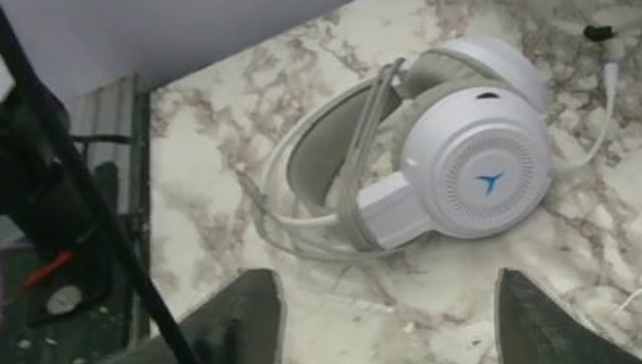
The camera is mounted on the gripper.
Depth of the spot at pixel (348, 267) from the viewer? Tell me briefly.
Estimated at 49.0 centimetres.
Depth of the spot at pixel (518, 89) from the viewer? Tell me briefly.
Estimated at 43.6 centimetres.
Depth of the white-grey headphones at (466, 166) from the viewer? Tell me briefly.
Estimated at 40.9 centimetres.
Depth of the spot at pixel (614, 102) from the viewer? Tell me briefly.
Estimated at 50.7 centimetres.
